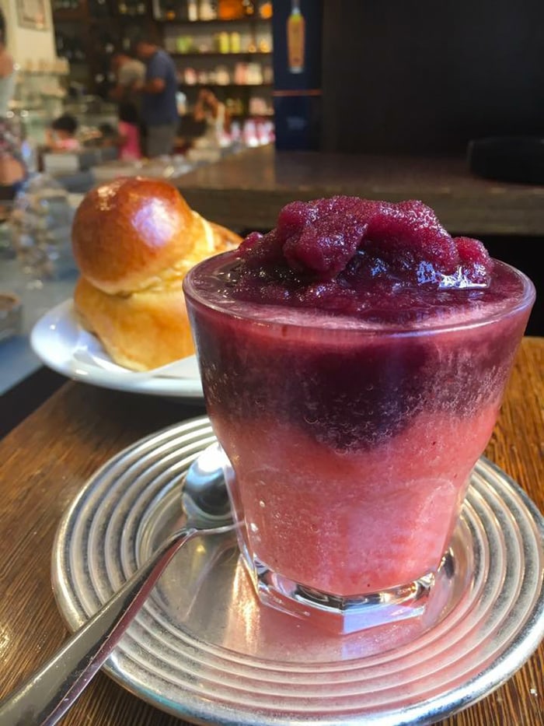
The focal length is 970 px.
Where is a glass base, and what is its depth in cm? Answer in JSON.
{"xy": [354, 607], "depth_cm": 26.4}
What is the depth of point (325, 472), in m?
0.244
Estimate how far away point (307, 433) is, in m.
0.237
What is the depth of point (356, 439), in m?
0.235
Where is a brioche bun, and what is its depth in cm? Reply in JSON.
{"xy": [139, 268], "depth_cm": 42.9}
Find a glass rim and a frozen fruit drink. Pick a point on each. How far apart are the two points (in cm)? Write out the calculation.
Glass rim: at (350, 321), depth ≈ 22.4 cm
Frozen fruit drink: at (353, 393), depth ≈ 22.9 cm
Gap in the image plane ≈ 1.7 cm
Depth gap = 22.9 - 22.4 = 0.5 cm
Distance = sqrt(gap in the image plane^2 + depth gap^2) = sqrt(1.7^2 + 0.5^2) = 1.8 cm
